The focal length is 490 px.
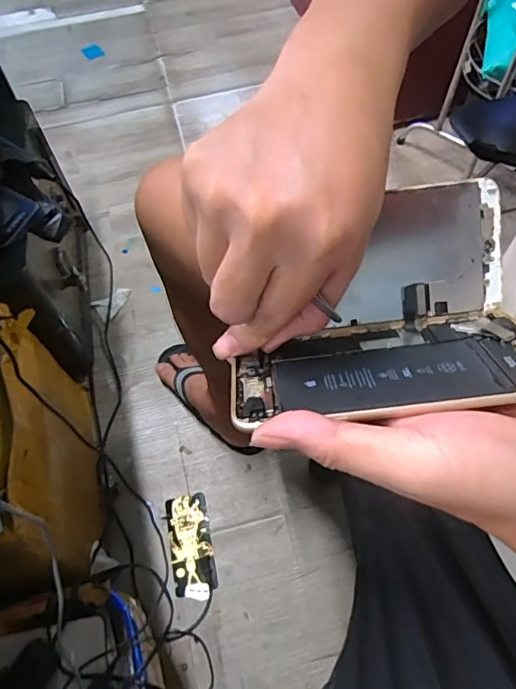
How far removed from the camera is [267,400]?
0.783ft

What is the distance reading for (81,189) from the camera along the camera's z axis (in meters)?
1.248

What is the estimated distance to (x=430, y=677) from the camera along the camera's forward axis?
0.299 m

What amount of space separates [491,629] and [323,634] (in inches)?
19.94

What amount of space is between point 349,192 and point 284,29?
1780mm

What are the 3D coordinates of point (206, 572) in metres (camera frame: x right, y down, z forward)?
(-0.085, 0.372, 0.798)

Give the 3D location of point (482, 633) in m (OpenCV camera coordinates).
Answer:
(0.143, 0.183, 0.310)

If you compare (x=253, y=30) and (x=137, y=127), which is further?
(x=253, y=30)

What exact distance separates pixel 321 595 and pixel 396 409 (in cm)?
67.0

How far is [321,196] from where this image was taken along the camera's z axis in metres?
0.192

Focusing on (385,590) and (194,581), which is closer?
(385,590)

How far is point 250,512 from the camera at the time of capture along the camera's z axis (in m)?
0.843

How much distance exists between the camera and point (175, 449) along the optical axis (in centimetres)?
90.3

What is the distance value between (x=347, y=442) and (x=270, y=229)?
0.300 ft

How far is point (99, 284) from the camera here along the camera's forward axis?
43.13 inches

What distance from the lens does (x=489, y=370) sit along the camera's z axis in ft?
0.770

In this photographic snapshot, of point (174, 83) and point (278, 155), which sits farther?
point (174, 83)

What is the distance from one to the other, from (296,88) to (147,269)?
951 mm

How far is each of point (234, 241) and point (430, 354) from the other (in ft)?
0.395

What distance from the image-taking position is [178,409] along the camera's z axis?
3.081 ft

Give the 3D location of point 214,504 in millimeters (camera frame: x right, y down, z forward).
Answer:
(-76, 279, 852)

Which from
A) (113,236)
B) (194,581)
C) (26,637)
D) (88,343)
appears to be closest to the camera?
(26,637)

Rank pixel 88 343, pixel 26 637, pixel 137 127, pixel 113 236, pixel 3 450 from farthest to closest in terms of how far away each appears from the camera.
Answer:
pixel 137 127, pixel 113 236, pixel 88 343, pixel 3 450, pixel 26 637
